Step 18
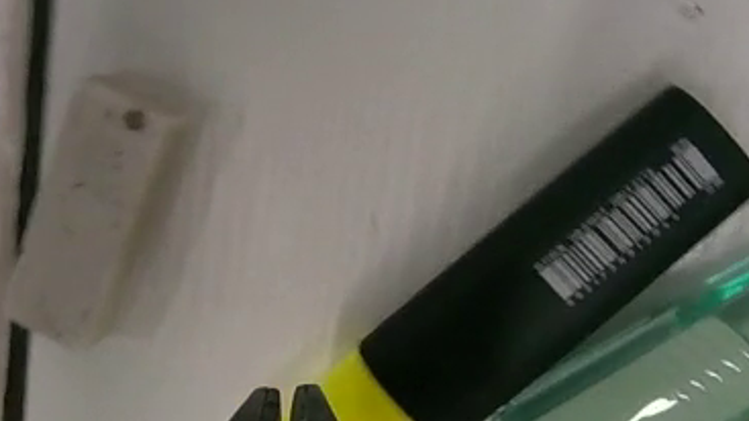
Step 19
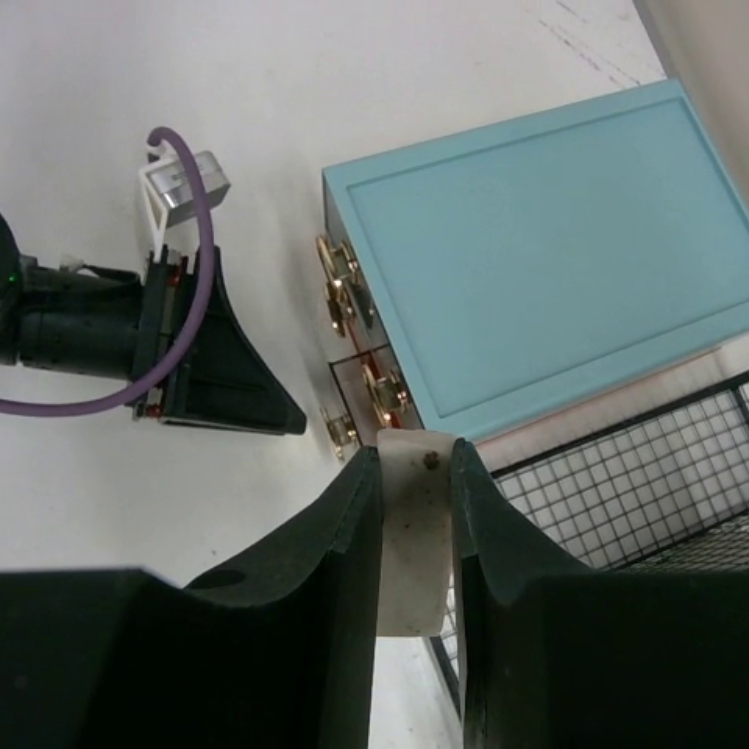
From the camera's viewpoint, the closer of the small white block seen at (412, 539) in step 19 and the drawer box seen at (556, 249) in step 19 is the small white block.
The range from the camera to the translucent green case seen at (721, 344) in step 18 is 142 mm.
